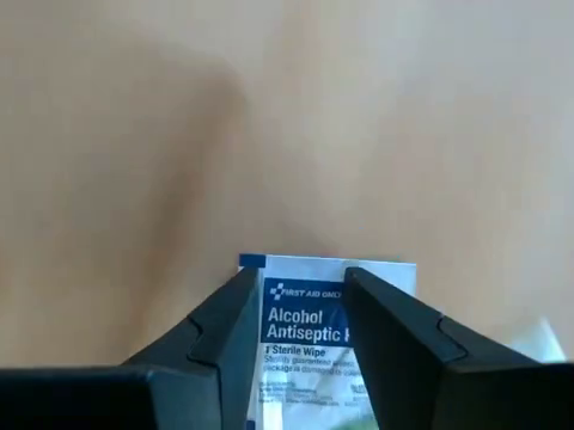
how far is the spot at pixel <196, 149> from the white square packet at pixel <305, 329> in real life
(in metres) Return JSON.
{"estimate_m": 0.056}
The spot at pixel <108, 104> is how far from the spot at pixel <384, 306>? (in metres) Return JSON.
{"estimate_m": 0.083}
Distance of the white square packet at pixel <305, 329> from the lens? (in metres) Return JSON.
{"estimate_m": 0.106}
In this picture, how far from the camera is the spot at pixel <421, 293>? (in metres) Return JSON.
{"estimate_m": 0.112}
What's the depth of the spot at pixel <196, 149> in this frame? (in metres) Return JSON.
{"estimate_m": 0.101}
depth from camera for the spot at pixel <384, 306>
(in metres) Return JSON.
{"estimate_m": 0.080}
How far does the camera sit from the spot at pixel <196, 157>? (in metres) Return JSON.
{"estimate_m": 0.101}
